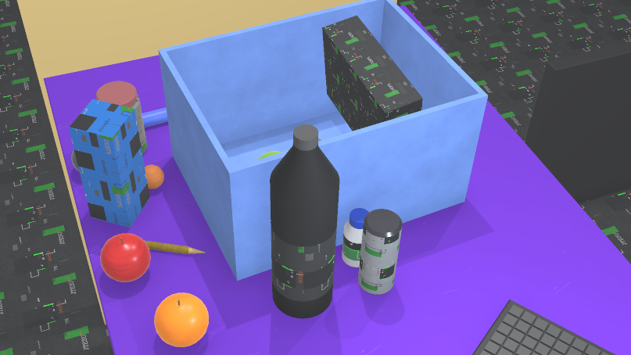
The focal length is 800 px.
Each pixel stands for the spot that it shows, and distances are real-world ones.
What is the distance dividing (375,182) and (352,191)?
3.9cm

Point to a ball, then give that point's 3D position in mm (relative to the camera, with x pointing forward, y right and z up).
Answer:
(154, 176), at (1287, -260, 2)

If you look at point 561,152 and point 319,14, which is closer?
point 319,14

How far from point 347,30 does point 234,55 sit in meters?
0.188

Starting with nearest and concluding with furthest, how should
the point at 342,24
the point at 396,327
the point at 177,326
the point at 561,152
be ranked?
the point at 177,326, the point at 396,327, the point at 342,24, the point at 561,152

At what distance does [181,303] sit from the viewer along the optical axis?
1064mm

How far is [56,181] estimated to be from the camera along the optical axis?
2.548 meters

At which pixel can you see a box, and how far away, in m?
(110,162), 1.156 m

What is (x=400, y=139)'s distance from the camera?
113.5 centimetres

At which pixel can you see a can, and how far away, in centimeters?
(379, 251), 109.6 centimeters

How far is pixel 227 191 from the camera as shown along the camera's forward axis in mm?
1066

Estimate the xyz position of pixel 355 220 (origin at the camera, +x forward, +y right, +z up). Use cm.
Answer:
(115.0, 5.7, -6.1)

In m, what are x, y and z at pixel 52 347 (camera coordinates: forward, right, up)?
(2.101, -0.694, -0.449)

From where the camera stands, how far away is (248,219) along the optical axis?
1.102 m

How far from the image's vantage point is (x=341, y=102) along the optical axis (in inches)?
51.00

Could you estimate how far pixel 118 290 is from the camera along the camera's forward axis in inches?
45.74

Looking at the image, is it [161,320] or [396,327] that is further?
[396,327]

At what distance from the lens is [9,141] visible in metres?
2.679

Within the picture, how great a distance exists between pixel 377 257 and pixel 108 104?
1.483 feet

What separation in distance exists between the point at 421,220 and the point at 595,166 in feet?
4.404
